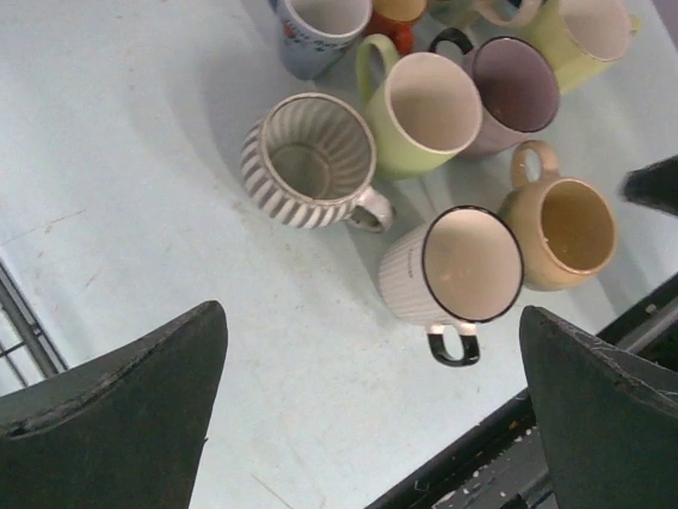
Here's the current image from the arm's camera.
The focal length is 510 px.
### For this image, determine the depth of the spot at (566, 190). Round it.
44 cm.

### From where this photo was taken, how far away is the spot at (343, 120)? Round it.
40 cm.

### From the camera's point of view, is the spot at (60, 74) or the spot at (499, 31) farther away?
The spot at (499, 31).

